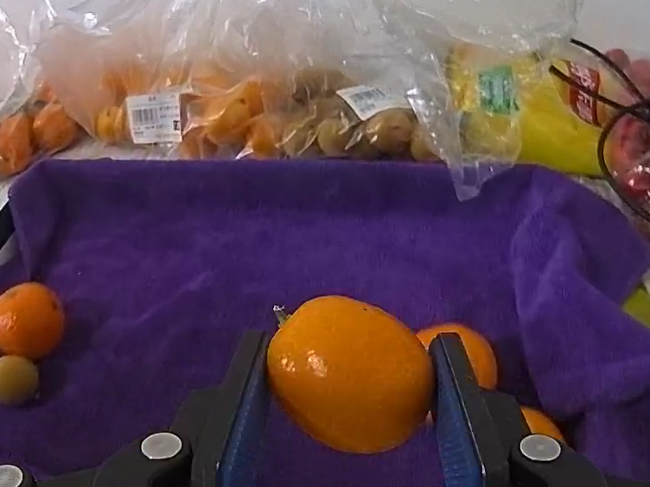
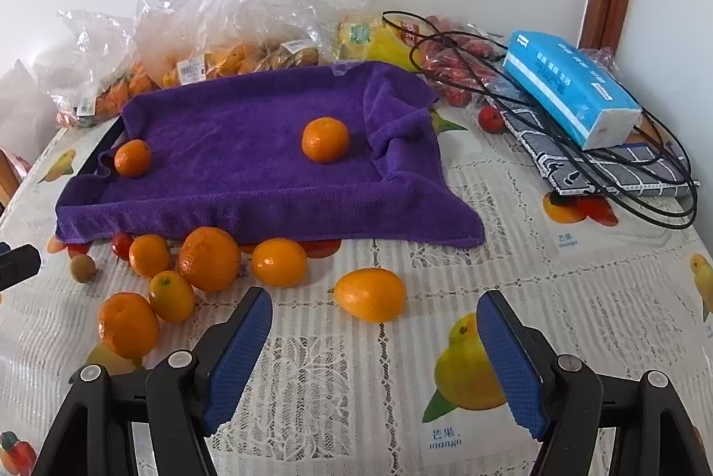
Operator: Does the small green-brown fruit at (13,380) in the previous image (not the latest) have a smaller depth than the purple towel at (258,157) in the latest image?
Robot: Yes.
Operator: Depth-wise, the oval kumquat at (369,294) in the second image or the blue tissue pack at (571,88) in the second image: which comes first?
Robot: The oval kumquat.
